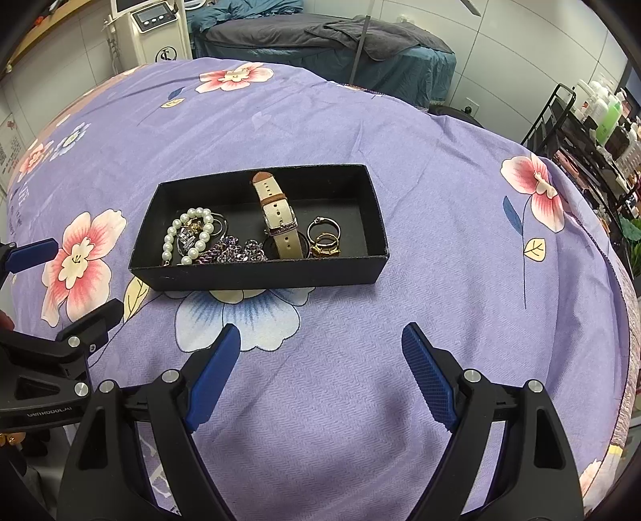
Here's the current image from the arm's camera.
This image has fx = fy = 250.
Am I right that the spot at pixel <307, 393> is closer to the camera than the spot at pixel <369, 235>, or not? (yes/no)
Yes.
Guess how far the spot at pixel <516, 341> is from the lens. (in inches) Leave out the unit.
6.1
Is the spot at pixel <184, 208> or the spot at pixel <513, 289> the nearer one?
spot at pixel <513, 289>
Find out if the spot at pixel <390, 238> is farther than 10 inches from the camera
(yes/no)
No.
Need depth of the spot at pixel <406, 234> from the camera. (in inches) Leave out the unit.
8.4
